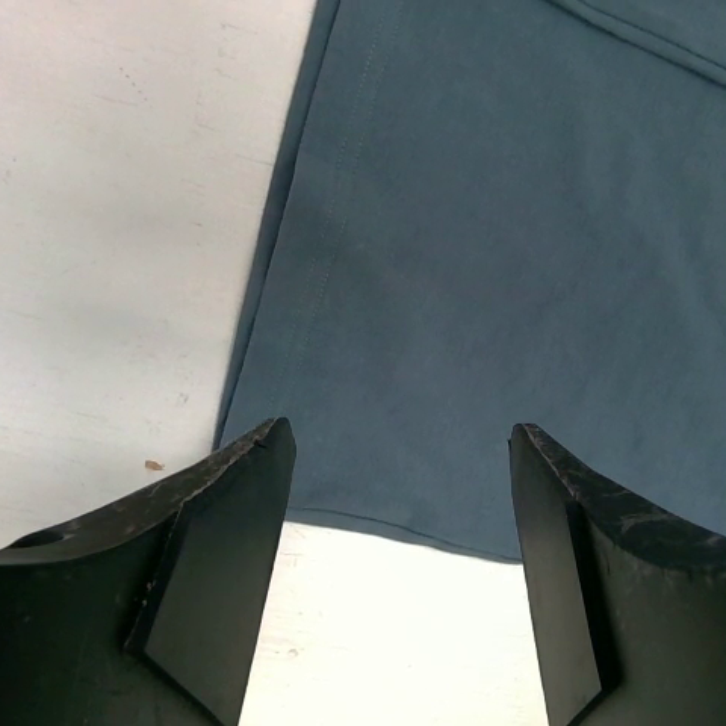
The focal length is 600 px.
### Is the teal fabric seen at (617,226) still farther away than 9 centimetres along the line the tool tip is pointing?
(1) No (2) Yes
(2) Yes

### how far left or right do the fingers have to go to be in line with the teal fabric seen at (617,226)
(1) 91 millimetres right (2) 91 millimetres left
(1) 91 millimetres right

